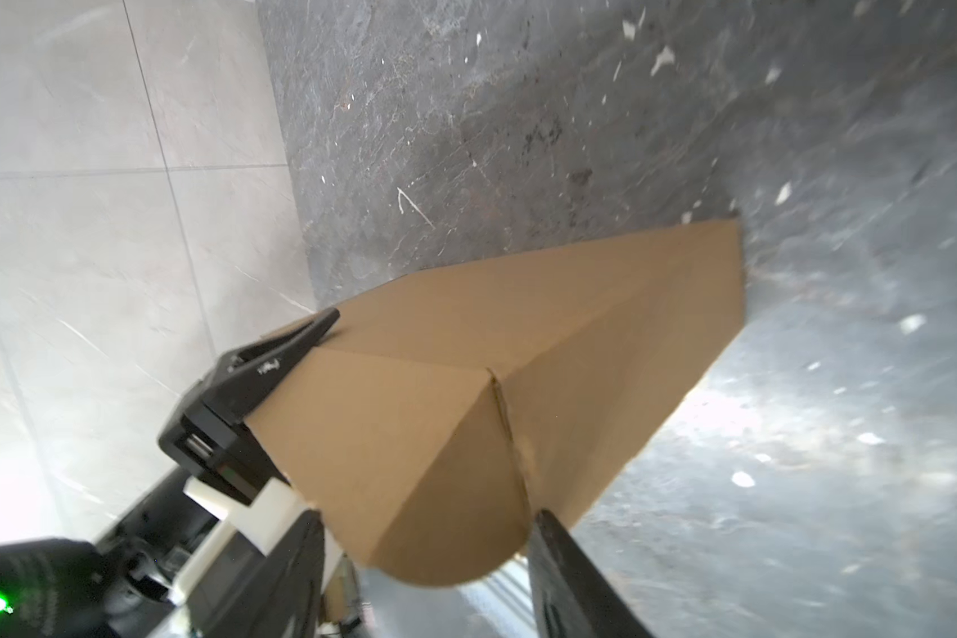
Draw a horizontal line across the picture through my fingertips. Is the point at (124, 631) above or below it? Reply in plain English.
The point at (124, 631) appears below the fingertips in the picture.

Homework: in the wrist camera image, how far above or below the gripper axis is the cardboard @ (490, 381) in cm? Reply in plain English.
Move 3 centimetres up.

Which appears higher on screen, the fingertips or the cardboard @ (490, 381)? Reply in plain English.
The cardboard @ (490, 381) is higher in the picture.

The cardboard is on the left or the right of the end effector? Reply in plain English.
I'd say right.

